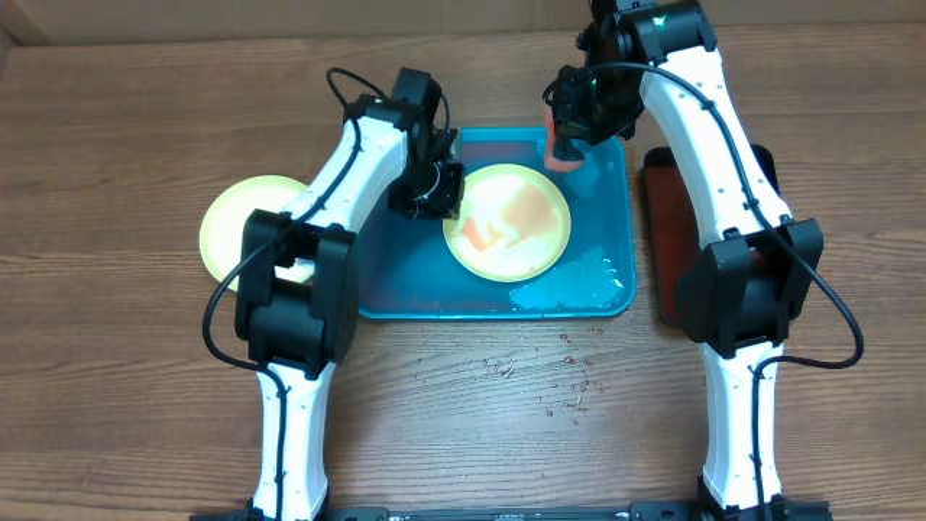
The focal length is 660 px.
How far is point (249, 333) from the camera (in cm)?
57.0
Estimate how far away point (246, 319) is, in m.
0.564
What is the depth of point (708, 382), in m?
0.648
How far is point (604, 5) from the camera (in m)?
0.687
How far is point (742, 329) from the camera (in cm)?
58.0
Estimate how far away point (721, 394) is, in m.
0.623
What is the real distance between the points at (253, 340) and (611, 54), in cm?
42.1
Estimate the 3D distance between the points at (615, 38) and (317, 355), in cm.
39.2
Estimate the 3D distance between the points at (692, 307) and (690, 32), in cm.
24.7
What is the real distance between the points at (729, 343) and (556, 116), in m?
0.322
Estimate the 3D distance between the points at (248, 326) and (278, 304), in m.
0.034
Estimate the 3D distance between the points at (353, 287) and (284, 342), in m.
0.075
